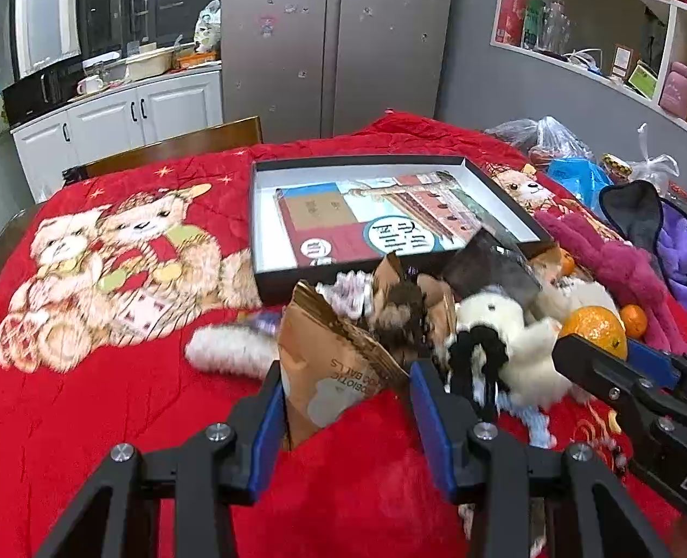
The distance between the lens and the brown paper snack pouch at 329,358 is 95 millimeters.
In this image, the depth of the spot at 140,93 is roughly 1233 millimeters.
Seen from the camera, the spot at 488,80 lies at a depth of 996 millimeters.
